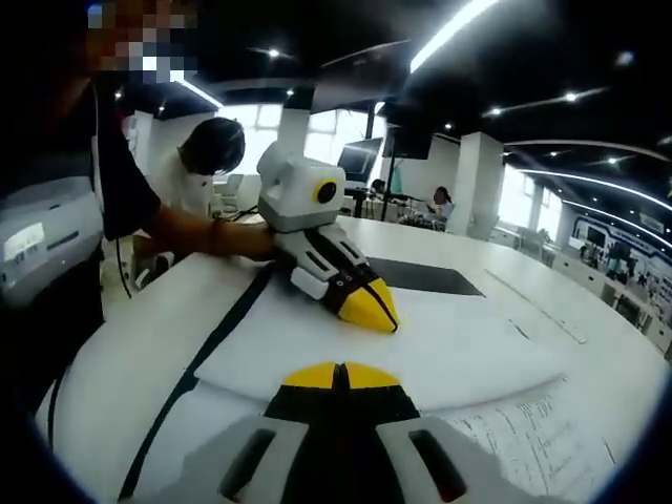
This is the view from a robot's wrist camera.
In this image, the depth of pixel x=251, y=267 is roughly 0.27 m.
Between pixel x=496, y=130 and pixel x=428, y=282, the distance is 4.75 m.
Pixel x=158, y=302 is farther from the camera than pixel x=249, y=371 by 0.04 m.
From the lens, pixel x=229, y=356 is about 0.12 m away.
The distance from the camera to pixel x=496, y=130 is 3.02 m.
The direct distance between pixel x=158, y=302 and pixel x=249, y=371 works out to 0.13 m.
